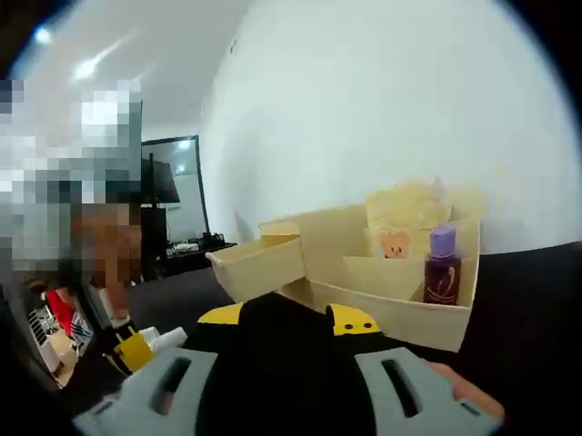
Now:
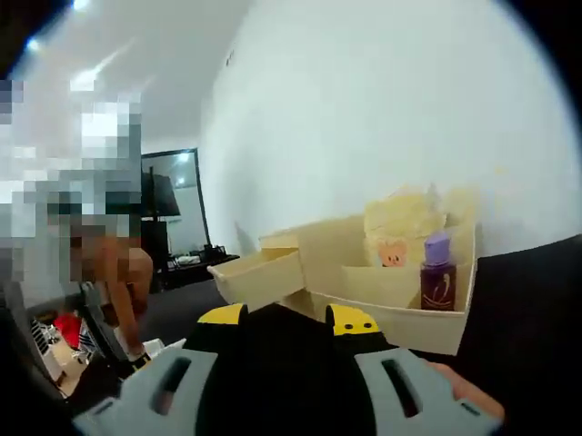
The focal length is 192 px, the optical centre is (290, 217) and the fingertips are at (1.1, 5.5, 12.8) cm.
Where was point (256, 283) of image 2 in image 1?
[255, 271]
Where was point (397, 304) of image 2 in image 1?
[399, 297]
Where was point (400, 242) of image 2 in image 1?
[403, 232]
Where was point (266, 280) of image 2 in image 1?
[265, 267]
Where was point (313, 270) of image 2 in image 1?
[313, 258]
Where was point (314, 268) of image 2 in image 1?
[314, 256]
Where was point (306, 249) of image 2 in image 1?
[307, 237]
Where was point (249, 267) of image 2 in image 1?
[248, 254]
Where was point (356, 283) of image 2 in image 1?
[358, 274]
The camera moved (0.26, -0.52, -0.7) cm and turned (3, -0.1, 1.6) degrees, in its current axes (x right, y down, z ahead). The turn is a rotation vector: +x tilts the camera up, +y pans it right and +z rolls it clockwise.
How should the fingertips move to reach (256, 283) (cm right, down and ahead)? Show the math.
Match in image 1: (255, 271)
Lens distortion: small
With the camera's turn undone = (255, 271) rotated by (-3, 0.1, -1.6) degrees = (256, 283)
Shift in x = 256 - 256 = 0 px, too small to triangulate
Estimated depth ≈ 23.0 cm
Right of the camera ≈ -4.2 cm
Down from the camera ≈ 8.4 cm
From the fingertips = (right, down, depth) - fingertips = (-4.2, 8.4, 23.0) - (1.1, 5.5, 12.8) = (-5.3, 2.9, 10.2) cm
Between the fingers? no
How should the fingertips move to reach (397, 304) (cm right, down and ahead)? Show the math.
Match in image 1: (399, 297)
Lens distortion: too large to triangulate
Estimated depth ≈ 20.3 cm
Right of the camera ≈ 14.0 cm
Down from the camera ≈ 11.4 cm
From the fingertips = (right, down, depth) - fingertips = (14.0, 11.4, 20.3) - (1.1, 5.5, 12.8) = (12.9, 5.9, 7.5) cm
Between the fingers? no
